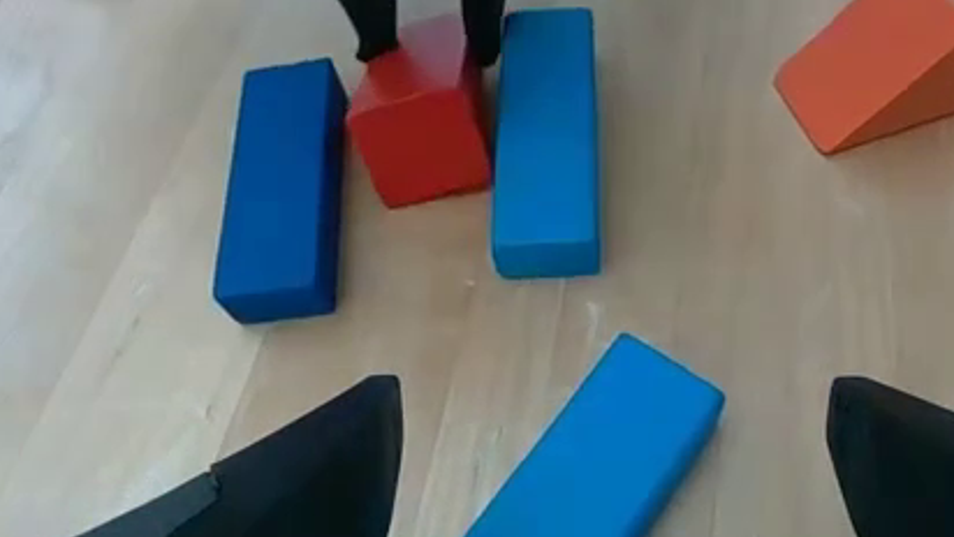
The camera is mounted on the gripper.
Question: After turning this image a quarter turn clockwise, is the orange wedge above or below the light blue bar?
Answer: below

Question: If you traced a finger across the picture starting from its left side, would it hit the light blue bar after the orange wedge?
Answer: no

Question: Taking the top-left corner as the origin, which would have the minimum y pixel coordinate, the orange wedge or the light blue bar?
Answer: the orange wedge

